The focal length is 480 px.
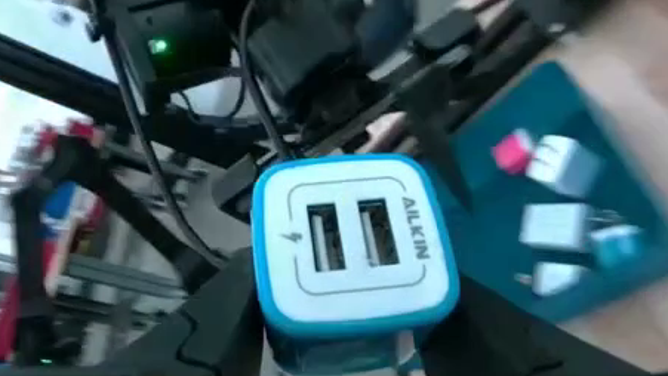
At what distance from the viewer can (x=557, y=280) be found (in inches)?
15.12

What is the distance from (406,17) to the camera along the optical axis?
1.43 metres

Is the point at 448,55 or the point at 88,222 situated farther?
the point at 88,222

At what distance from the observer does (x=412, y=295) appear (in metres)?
0.08

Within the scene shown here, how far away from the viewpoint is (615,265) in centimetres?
33.5

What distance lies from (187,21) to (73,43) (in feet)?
13.97

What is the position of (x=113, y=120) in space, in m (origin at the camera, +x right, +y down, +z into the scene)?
(-0.236, -0.072, 0.494)

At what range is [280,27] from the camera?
0.797 ft

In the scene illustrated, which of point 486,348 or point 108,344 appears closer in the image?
point 486,348

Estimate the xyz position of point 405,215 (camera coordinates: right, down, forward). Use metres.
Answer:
(0.012, 0.005, 0.083)

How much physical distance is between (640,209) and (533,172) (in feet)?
0.26

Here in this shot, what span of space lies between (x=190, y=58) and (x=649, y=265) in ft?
1.07

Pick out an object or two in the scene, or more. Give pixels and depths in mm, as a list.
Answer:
- white-and-cyan USB charger cube (354, 261): 80 mm

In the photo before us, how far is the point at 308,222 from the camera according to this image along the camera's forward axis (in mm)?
82

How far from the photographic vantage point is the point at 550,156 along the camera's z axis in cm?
40.9

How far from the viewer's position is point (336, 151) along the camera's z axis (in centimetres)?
29.6

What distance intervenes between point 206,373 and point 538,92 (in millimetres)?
437

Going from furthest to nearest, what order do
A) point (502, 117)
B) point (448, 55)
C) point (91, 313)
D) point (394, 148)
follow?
1. point (91, 313)
2. point (394, 148)
3. point (502, 117)
4. point (448, 55)
